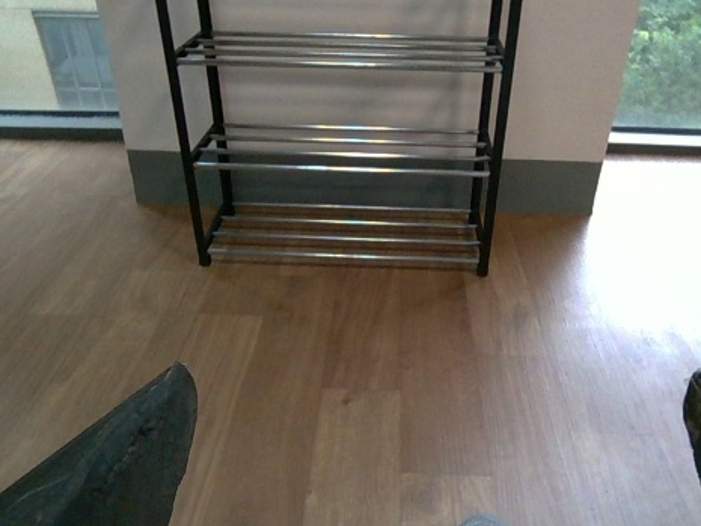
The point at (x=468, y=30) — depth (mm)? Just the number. 1006
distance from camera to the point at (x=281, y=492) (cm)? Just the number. 66.5
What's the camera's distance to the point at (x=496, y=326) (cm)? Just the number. 88.8
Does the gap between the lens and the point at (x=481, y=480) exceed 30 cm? yes
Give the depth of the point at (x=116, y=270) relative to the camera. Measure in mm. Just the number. 1035
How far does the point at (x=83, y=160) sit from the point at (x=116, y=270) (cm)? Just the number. 51.4
